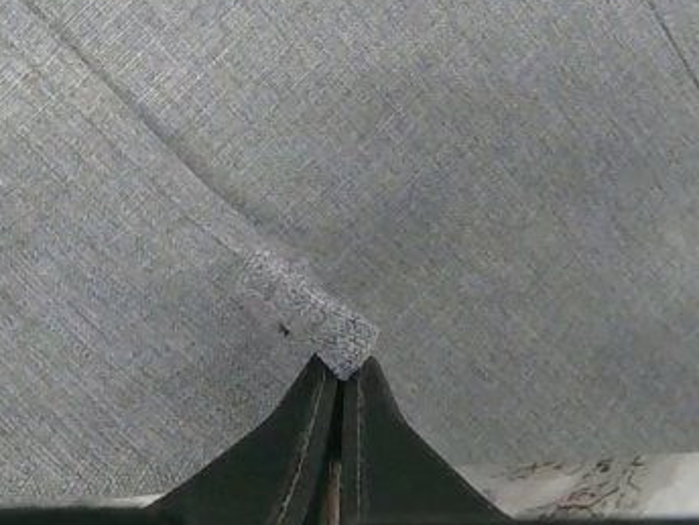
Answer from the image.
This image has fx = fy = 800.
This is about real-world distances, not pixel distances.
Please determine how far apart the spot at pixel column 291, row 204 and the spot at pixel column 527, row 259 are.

~3 inches

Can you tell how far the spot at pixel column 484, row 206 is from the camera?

~9 inches

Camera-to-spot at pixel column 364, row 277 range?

~9 inches

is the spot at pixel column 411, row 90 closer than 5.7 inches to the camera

nope

